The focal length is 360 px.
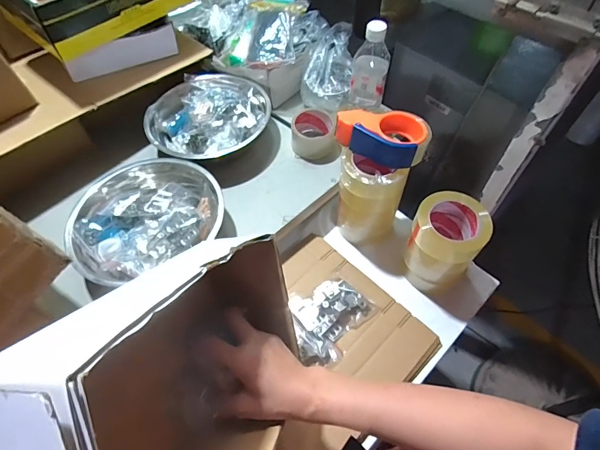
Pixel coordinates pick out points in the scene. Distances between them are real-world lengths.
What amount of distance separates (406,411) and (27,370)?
32.7 cm

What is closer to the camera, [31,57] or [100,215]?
[100,215]

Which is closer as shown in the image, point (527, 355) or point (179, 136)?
point (179, 136)

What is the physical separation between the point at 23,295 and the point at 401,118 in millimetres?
572

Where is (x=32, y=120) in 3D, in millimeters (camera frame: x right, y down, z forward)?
(-478, -186, 642)

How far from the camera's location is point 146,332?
0.387 metres

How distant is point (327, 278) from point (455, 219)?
25.5cm

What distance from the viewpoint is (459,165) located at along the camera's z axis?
0.958 metres

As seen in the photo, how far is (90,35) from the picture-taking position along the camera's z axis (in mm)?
656

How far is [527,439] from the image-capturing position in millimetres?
327

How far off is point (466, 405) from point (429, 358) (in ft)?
0.877

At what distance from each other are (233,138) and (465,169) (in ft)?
2.011

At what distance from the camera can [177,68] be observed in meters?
0.789

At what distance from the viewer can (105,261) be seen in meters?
0.592

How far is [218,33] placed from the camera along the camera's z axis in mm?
862

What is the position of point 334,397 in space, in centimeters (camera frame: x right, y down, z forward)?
(3.7, 18.3, 38.2)

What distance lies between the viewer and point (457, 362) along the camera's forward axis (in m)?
1.246

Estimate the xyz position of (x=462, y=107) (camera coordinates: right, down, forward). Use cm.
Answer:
(37.5, -27.1, 83.1)

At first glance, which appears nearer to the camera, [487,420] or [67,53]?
[487,420]

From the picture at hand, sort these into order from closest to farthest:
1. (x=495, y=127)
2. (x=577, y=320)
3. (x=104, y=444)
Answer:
(x=104, y=444), (x=495, y=127), (x=577, y=320)

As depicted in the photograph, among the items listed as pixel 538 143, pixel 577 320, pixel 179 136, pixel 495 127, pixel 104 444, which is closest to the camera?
pixel 104 444

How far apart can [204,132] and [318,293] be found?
0.392 m

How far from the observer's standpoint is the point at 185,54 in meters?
0.790
